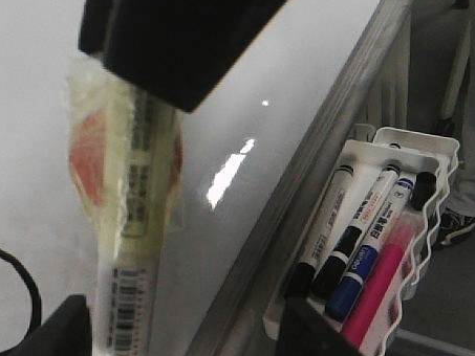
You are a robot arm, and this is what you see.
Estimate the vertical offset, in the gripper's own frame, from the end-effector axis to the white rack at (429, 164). 2.6 in down
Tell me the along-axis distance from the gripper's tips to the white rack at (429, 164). 12.8 in
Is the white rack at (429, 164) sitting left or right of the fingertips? right
